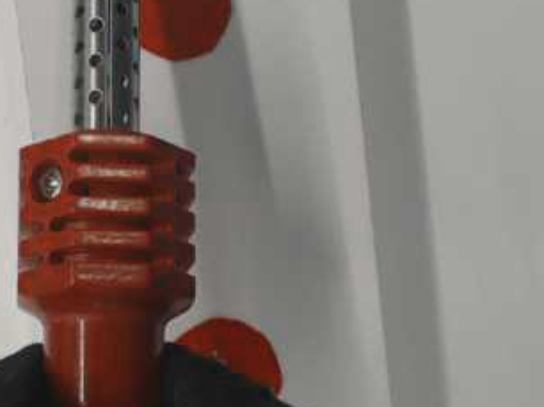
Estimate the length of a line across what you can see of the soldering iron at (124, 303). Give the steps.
Actual size ≈ 2.2 cm
Edge pixels: (20, 303), (191, 303)
Size in pixels = 191 - 20 = 171 px
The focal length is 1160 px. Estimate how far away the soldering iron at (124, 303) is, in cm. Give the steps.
Distance = focal length · actual size / size in pixels = 1160 · 2.2 / 171 = 14.9 cm
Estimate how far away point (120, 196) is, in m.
0.146
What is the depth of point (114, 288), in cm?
14.2
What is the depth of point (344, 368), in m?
0.192
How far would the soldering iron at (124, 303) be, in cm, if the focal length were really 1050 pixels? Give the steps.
Distance = focal length · actual size / size in pixels = 1050 · 2.2 / 171 = 13.5 cm
